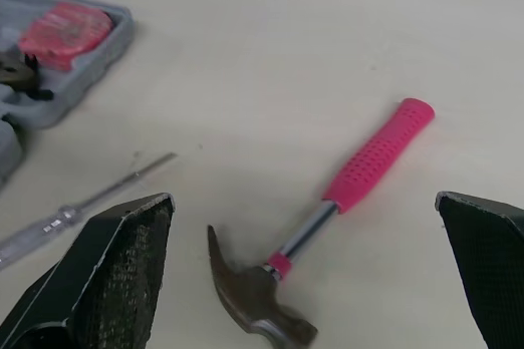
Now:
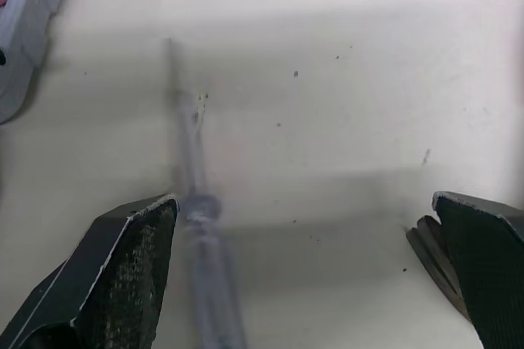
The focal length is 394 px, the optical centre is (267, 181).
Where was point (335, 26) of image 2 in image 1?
[236, 128]
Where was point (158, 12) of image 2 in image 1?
[147, 96]
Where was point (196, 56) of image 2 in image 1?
[154, 123]
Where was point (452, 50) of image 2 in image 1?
[292, 158]
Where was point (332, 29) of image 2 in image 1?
[233, 129]
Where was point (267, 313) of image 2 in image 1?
hidden
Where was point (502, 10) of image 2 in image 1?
[334, 144]
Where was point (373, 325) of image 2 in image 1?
[169, 277]
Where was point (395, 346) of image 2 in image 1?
[174, 290]
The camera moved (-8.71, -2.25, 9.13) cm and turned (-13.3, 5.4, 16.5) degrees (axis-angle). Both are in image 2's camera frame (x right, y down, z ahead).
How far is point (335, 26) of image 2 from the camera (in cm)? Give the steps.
In image 1: (236, 128)
Lens distortion: small
With the camera's turn undone = (236, 128) rotated by (13.3, -5.4, -16.5) degrees = (167, 48)
Parallax in x = 167 - 335 = -168 px
Pixels from centre = 167 - 267 = -100 px
Depth = (focal length * move right - pixels from centre * move ahead) / parallax = (394 * (-8.71) - (-100) * 9.13) / (-168) = (-3431.74 - (-913)) / (-168) = -2518.74 / (-168) = 15.0 cm
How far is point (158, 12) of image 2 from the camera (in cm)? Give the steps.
In image 1: (147, 96)
Lens distortion: small
With the camera's turn undone = (147, 96) rotated by (13.3, -5.4, -16.5) degrees = (59, 38)
Parallax in x = 59 - 158 = -99 px
Pixels from centre = 59 - 267 = -208 px
Depth = (focal length * move right - pixels from centre * move ahead) / parallax = (394 * (-8.71) - (-208) * 9.13) / (-99) = (-3431.74 - (-1899.04)) / (-99) = -1532.7 / (-99) = 15.5 cm
